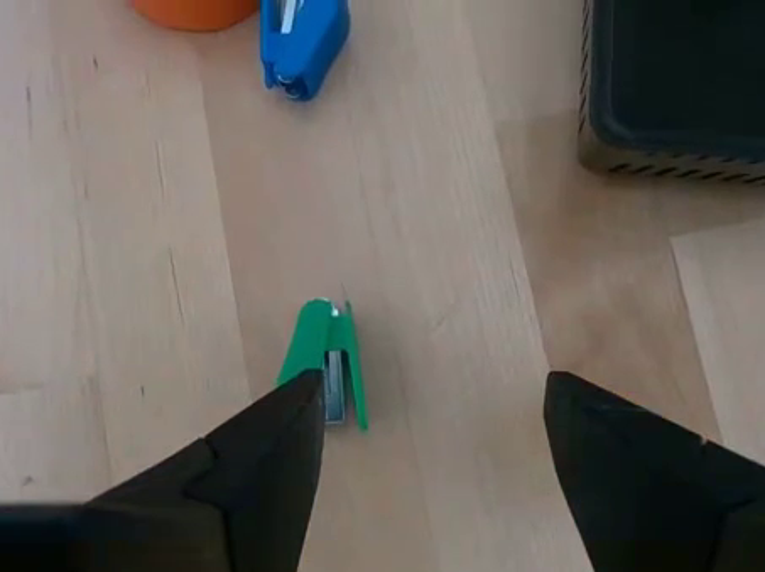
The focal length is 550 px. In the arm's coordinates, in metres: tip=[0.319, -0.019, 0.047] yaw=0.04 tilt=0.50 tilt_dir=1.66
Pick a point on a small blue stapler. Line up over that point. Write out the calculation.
Small blue stapler: at (303, 24)
Where the gripper would land: (430, 389)
Gap right in the image ≈ -0.040 m
Gap up in the image ≈ 0.110 m
Image right, in the arm's axes = (cos(yaw), sin(yaw)) = (cos(0.04), sin(0.04)) = (0.999, 0.040)
Image up, in the arm's axes = (-sin(yaw), cos(yaw)) = (-0.040, 0.999)
Move = gap right * image right + gap up * image up = -0.040 * (0.999, 0.040) + 0.110 * (-0.040, 0.999) = (-0.044, 0.108) m
Target = tip + move = (0.319, -0.019) + (-0.044, 0.108) = (0.275, 0.089) m
Length of the move = sqrt((-0.044)^2 + 0.108^2) = 0.117 m
Lined up before moving (within 0.02 m)? 0.117 >= 0.02, so no
